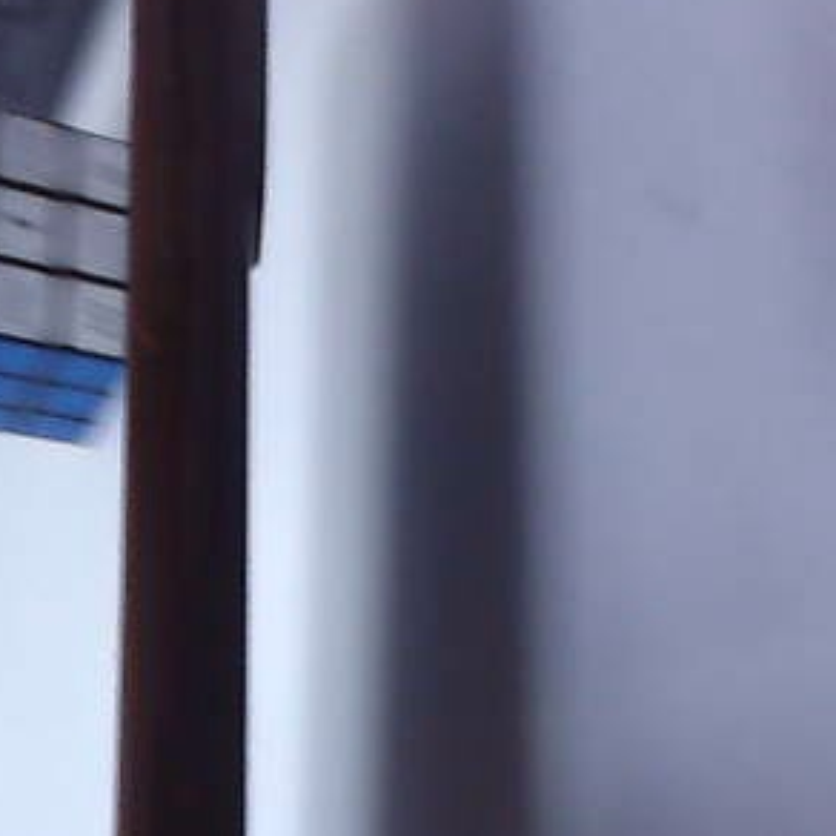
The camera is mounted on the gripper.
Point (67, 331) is 1.7 cm above the tabletop.
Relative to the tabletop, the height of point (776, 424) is 0.0 cm.
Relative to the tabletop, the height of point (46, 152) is 2.5 cm.
